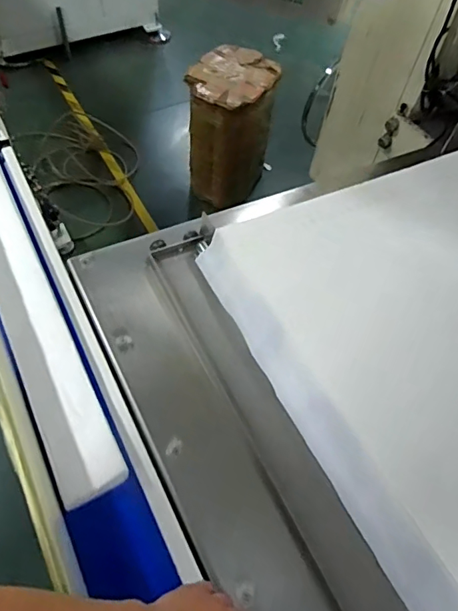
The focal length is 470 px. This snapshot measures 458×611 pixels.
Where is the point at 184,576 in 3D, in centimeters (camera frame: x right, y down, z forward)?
(-5.6, 33.1, 60.9)

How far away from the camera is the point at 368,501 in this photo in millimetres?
692

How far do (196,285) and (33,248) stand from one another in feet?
1.008

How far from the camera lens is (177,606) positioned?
1.616 ft

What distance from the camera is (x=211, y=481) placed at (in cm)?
68.7

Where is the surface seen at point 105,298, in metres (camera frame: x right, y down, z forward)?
(-0.217, -0.014, 0.815)

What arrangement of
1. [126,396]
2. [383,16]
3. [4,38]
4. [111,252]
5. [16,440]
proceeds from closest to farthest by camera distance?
[16,440], [126,396], [111,252], [383,16], [4,38]

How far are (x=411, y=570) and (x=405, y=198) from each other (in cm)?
69.0

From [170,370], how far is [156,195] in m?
1.417

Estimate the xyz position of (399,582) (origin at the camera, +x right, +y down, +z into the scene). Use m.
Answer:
(0.220, 0.356, 0.651)

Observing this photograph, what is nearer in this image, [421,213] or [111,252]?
[111,252]

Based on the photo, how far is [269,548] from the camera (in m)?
0.652

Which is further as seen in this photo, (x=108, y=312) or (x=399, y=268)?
(x=399, y=268)

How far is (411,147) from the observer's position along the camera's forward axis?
4.170 ft

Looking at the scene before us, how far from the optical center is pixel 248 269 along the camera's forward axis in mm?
832

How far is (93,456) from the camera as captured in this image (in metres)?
0.648

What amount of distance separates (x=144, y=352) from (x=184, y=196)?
4.460 ft

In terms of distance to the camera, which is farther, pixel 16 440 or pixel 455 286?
pixel 455 286

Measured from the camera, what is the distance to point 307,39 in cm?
251.8

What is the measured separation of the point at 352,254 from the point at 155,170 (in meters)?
1.361

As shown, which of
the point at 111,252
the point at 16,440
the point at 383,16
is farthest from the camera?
the point at 383,16

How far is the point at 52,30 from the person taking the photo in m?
2.260

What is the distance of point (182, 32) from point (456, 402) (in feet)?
7.995
